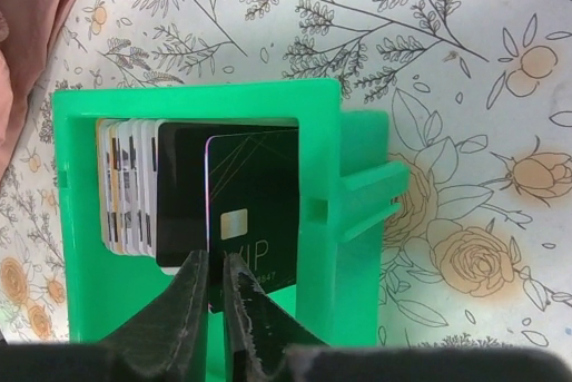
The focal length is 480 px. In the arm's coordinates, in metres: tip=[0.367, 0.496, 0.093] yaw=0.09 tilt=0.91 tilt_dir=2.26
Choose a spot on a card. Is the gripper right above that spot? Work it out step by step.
Card: at (252, 168)
Spot straight below the gripper: (325, 217)
Offset right in the picture ≈ 0.007 m (measured parallel to the ground, though from here the point appears left of the landing spot)
Offset up in the picture ≈ 0.029 m
Picture right, in the arm's axes = (cos(yaw), sin(yaw)) = (cos(0.09), sin(0.09)) = (0.996, 0.090)
Picture up, in the arm's axes = (-sin(yaw), cos(yaw)) = (-0.090, 0.996)
Move = offset right · picture right + offset up · picture up = 0.007 · (0.996, 0.090) + 0.029 · (-0.090, 0.996) = (0.004, 0.030) m
Goal = tip + move = (0.367, 0.496) + (0.004, 0.030) = (0.371, 0.526) m
Length of the move = √(0.004² + 0.030²) = 0.030 m
Lined up (within 0.02 m)? 0.030 ≥ 0.02, so no
